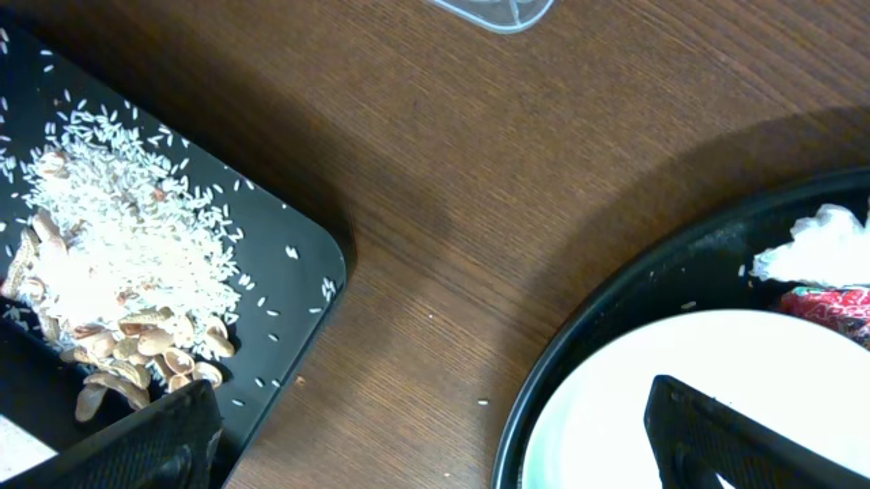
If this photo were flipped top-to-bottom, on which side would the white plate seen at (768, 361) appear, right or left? Right
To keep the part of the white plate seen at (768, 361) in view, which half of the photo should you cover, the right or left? Left
